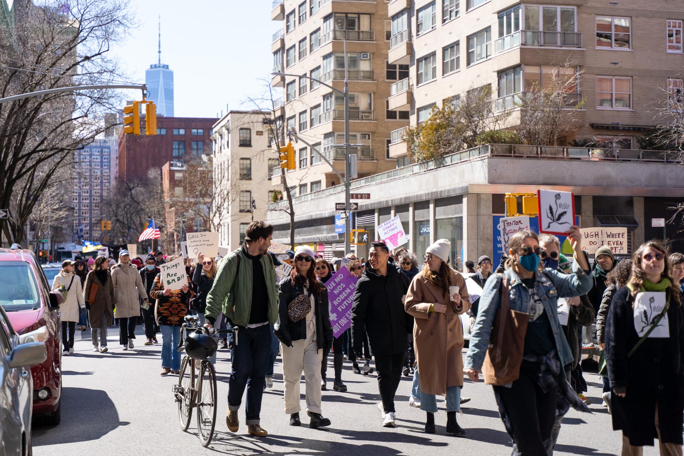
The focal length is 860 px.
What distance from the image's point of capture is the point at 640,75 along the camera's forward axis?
39.4m

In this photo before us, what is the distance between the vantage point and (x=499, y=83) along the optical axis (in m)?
39.5

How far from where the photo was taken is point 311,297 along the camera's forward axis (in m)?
9.40

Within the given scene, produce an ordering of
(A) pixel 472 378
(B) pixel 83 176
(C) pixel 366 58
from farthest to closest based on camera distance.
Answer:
(C) pixel 366 58, (B) pixel 83 176, (A) pixel 472 378

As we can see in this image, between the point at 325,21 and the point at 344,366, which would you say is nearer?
the point at 344,366

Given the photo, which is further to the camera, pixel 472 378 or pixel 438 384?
pixel 438 384

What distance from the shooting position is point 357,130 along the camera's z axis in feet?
190

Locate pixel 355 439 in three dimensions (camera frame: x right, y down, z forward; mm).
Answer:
(133, 2112, 8555)

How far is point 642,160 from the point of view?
1394 inches

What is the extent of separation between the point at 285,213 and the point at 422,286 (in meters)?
54.7

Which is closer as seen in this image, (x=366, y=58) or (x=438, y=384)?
(x=438, y=384)

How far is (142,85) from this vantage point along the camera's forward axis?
80.3 ft

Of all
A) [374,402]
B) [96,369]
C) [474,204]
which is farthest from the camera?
[474,204]

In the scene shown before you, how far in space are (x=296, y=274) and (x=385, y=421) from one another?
186cm

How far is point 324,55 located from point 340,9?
340cm

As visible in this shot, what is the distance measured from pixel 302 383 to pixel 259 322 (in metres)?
4.56

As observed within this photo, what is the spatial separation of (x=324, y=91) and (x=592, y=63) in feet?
78.4

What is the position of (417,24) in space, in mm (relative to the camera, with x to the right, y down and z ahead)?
(4246, -11494, 48281)

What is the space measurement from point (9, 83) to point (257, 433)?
97.7 ft

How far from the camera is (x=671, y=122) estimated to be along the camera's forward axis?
38.8 meters

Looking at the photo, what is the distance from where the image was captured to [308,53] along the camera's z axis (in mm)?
62562

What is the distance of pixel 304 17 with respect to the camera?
64125mm

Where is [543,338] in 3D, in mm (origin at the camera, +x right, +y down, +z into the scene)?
(1399, 768, 5941)
